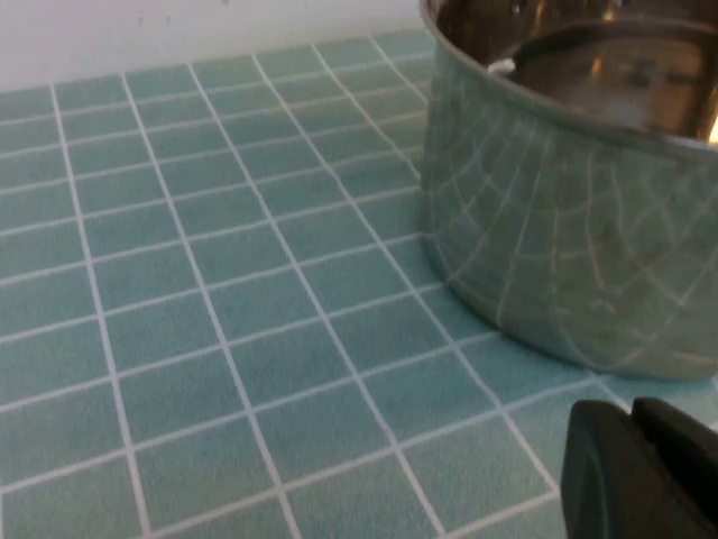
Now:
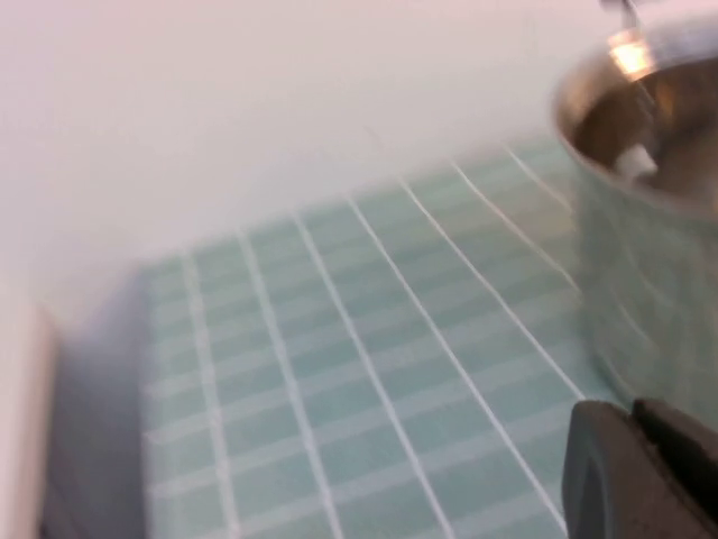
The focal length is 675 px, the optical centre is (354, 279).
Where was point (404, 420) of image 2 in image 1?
[219, 301]
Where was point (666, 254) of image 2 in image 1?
[518, 144]
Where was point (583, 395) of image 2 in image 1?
[414, 289]
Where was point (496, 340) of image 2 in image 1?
[329, 225]
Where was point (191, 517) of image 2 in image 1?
out of view
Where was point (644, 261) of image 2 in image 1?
[494, 150]
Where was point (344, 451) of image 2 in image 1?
[146, 330]
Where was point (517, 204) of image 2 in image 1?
[367, 86]
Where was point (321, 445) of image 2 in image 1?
[119, 321]
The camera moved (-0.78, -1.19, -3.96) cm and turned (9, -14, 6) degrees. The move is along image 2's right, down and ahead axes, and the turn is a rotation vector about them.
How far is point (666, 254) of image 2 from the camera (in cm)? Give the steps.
In image 1: (518, 144)
Lens distortion: small
With the camera's turn undone = (518, 144) rotated by (-9, 14, -6) degrees = (691, 218)
Shift in y = 218 - 254 = -36 px
Pixels from centre = 218 - 279 = -61 px
Depth = (focal length * move down - pixels from centre * move ahead) / shift = (675 * (-1.19) - (-61) * (-3.96)) / (-36) = (-803.25 - 241.56) / (-36) = -1044.81 / (-36) = 29.0 cm
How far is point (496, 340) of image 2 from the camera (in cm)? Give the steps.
In image 1: (329, 225)
Lens distortion: small
With the camera's turn undone = (329, 225) rotated by (-9, 14, -6) degrees = (496, 326)
Shift in y = 326 - 340 = -14 px
Pixels from centre = 326 - 279 = 47 px
Depth = (focal length * move down - pixels from centre * move ahead) / shift = (675 * (-1.19) - 47 * (-3.96)) / (-14) = (-803.25 - (-186.12)) / (-14) = -617.13 / (-14) = 44.1 cm
